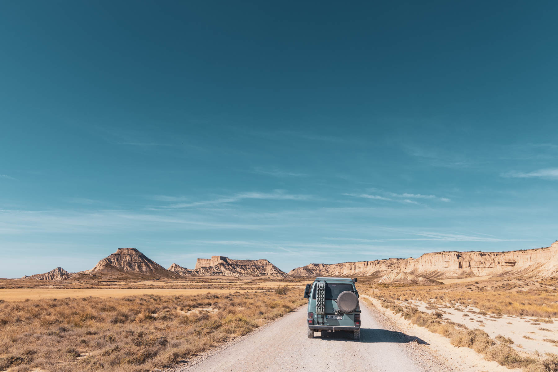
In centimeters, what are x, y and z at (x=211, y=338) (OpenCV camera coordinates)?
(-290, 654, 1283)

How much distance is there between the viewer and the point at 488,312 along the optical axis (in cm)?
2670

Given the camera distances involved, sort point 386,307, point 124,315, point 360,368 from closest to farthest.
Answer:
point 360,368
point 124,315
point 386,307

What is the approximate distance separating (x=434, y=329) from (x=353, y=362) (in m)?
8.93

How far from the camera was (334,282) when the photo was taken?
12859 millimetres

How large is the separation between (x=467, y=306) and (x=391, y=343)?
25.8 meters

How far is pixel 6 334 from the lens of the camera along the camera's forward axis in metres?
13.1

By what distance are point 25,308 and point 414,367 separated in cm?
2878

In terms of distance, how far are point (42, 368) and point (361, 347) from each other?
10559 mm

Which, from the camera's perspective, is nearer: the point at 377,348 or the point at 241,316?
the point at 377,348

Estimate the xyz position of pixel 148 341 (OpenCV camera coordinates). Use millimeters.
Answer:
(-5131, 6117, 11758)

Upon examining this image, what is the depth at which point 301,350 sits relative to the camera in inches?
423

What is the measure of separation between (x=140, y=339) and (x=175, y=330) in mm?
3079

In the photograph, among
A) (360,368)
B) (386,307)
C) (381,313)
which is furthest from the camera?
(386,307)

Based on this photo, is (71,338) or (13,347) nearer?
(13,347)

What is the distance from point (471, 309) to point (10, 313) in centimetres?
3894

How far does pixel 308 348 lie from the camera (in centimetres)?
1100

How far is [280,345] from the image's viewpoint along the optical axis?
11609mm

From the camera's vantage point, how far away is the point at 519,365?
28.9 feet

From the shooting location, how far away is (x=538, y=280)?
235 ft

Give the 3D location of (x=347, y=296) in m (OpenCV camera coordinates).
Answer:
(2.76, 4.44, 11.98)

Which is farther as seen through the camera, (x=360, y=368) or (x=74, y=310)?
(x=74, y=310)

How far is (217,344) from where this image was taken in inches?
488
